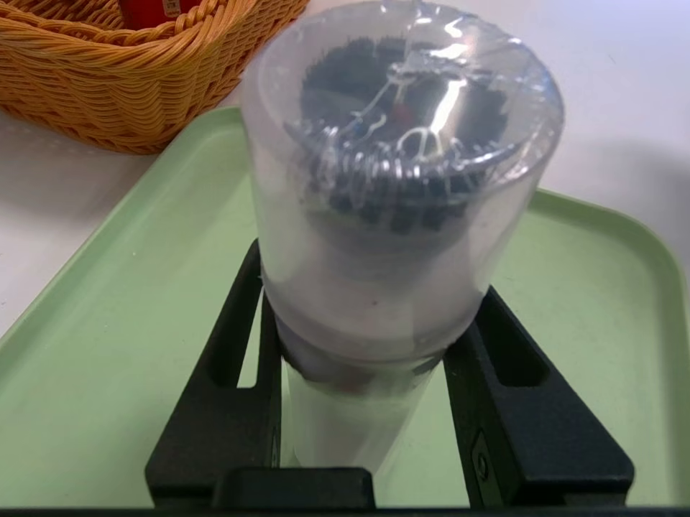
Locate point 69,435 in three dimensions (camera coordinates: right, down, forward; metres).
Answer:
(-0.103, 0.066, 0.166)

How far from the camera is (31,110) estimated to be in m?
0.241

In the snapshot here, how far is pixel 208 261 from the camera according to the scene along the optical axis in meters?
0.219

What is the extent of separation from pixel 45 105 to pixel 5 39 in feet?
0.199

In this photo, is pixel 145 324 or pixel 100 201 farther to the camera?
pixel 100 201

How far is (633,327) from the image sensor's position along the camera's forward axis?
8.85 inches

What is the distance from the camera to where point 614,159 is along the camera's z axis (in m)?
0.302

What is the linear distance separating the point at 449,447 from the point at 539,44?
0.338 meters

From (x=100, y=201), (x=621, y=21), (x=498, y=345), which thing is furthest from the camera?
(x=621, y=21)

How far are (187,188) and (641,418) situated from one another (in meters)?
0.237

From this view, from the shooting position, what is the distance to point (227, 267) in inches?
8.58

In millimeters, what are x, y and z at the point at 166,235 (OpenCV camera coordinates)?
(-89, -11, 224)

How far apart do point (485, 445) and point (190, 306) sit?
148 millimetres

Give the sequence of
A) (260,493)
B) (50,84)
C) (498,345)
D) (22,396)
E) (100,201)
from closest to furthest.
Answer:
(260,493)
(498,345)
(22,396)
(50,84)
(100,201)

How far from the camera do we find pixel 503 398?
0.292 feet

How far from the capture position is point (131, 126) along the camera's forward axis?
227 millimetres

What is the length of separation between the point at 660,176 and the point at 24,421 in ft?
1.181

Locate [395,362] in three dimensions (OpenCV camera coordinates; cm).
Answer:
(1.1, 2.2, 10.0)

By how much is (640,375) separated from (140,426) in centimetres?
21.2

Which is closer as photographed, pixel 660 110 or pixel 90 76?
pixel 90 76

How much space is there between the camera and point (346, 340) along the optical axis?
0.094 metres

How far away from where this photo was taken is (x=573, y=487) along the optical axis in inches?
2.97

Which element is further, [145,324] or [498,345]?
[145,324]
